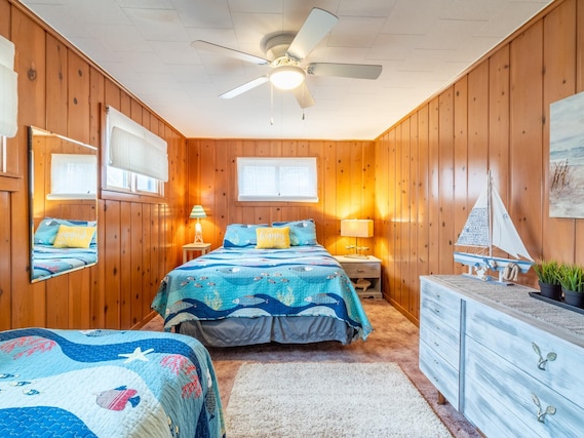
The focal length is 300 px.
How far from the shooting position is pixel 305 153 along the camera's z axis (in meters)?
4.53

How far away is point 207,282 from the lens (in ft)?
8.11

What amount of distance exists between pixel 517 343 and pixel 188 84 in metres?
2.86

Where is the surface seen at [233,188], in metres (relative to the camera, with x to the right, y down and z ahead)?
(-0.89, -0.47, 4.55)

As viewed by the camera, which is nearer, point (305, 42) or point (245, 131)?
point (305, 42)

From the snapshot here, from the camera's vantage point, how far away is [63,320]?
2.02 m

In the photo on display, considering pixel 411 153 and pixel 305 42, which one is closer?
pixel 305 42

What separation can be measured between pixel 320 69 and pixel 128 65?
1495 mm

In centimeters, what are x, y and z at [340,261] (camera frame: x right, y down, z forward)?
(65, 57, 396)

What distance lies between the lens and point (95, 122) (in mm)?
2417

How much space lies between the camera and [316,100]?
2.92m

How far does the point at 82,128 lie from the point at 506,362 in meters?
2.97

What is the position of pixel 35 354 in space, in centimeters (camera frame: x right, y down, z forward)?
(-87, 46, 103)

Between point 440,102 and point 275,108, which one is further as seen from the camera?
point 275,108

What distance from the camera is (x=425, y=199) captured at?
2.90 metres

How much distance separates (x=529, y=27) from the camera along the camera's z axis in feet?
5.54

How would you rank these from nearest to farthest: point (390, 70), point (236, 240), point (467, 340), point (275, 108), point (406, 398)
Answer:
point (467, 340) → point (406, 398) → point (390, 70) → point (275, 108) → point (236, 240)

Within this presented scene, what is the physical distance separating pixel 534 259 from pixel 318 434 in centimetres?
153

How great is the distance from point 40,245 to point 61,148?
25.6 inches

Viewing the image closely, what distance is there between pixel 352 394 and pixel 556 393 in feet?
3.87

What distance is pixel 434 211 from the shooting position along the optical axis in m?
2.73

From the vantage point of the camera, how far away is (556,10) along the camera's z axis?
4.95 feet

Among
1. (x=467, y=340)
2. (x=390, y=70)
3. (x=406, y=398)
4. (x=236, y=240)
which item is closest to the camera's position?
(x=467, y=340)
